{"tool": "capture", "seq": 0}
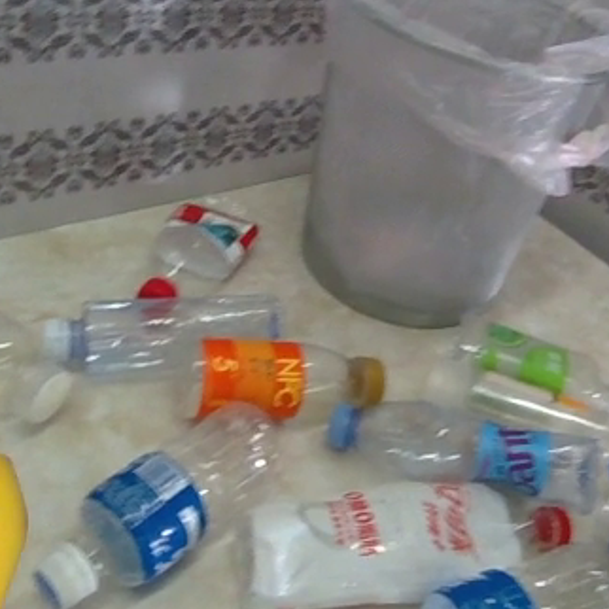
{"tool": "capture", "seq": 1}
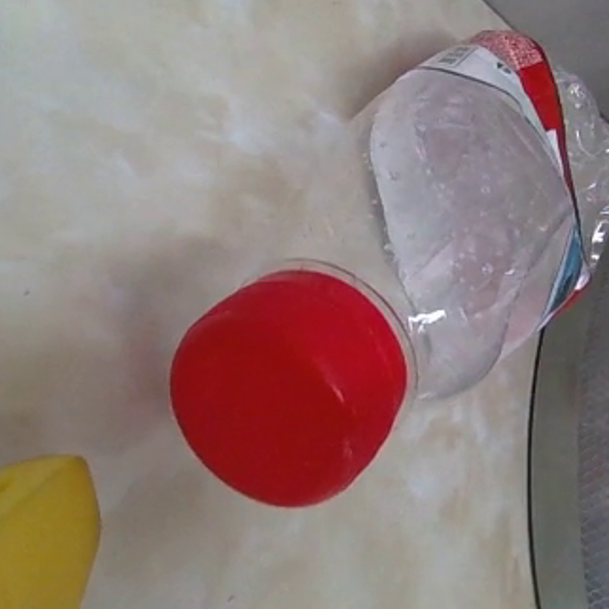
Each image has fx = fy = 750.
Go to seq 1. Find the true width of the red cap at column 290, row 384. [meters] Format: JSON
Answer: {"result_m": 0.034}
